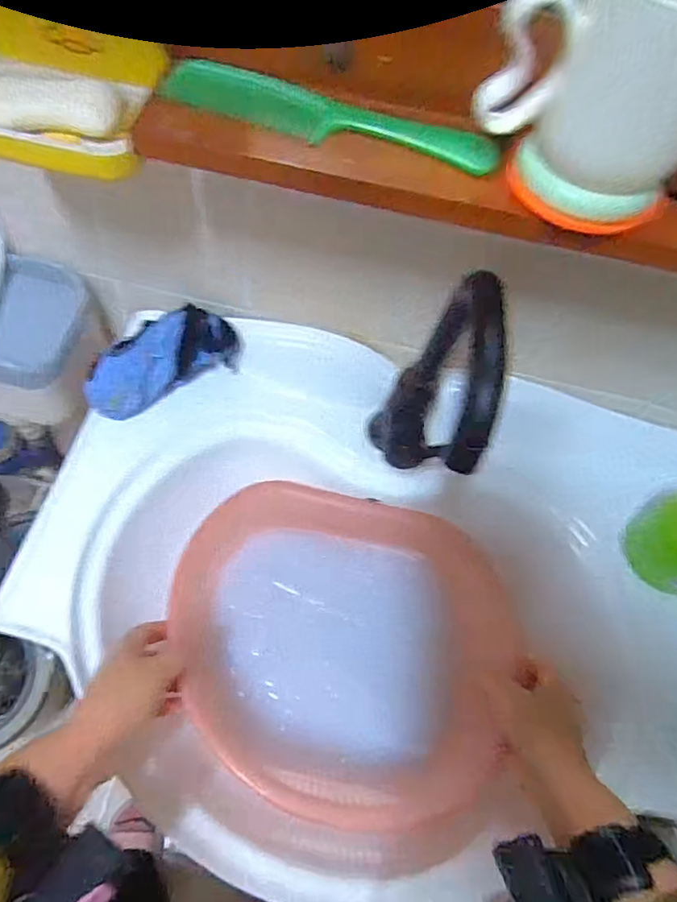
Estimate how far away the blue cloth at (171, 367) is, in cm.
57.9
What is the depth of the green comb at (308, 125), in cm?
33.9
